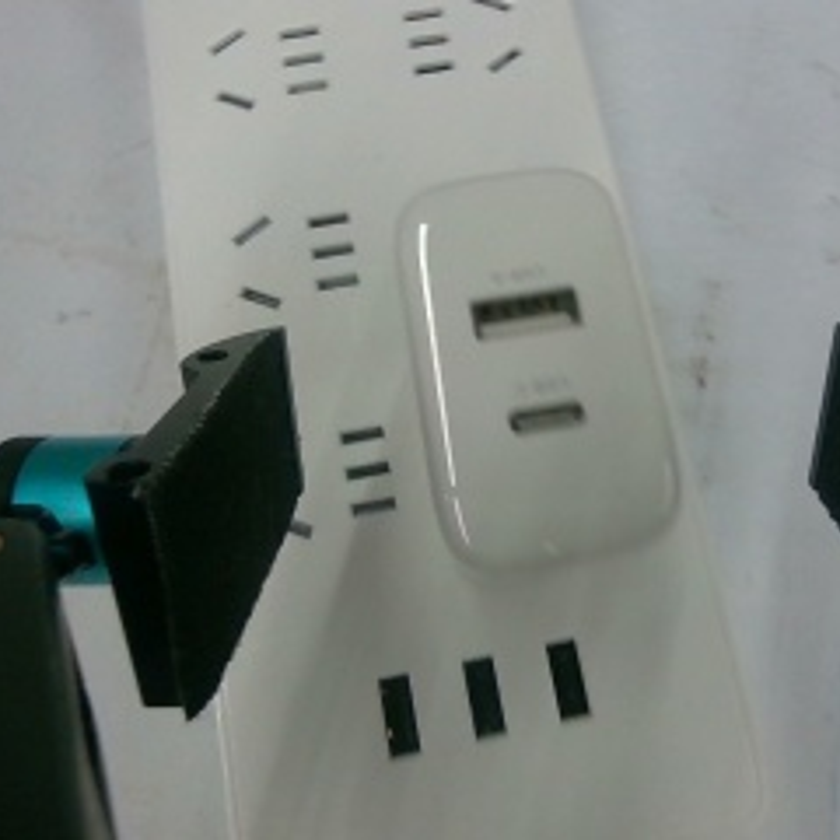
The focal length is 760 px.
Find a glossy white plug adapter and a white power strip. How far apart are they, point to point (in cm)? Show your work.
Glossy white plug adapter: pixel (551, 460), depth ≈ 13.3 cm
White power strip: pixel (484, 677), depth ≈ 12.4 cm
Difference across the image ≈ 3.7 cm
Depth difference = 13.3 - 12.4 = 0.9 cm
Total distance = √(difference across the image² + depth difference²) = √(3.7² + 0.9²) = 3.8 cm
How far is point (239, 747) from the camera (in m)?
0.12
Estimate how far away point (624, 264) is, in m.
0.14
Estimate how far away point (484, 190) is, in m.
0.14
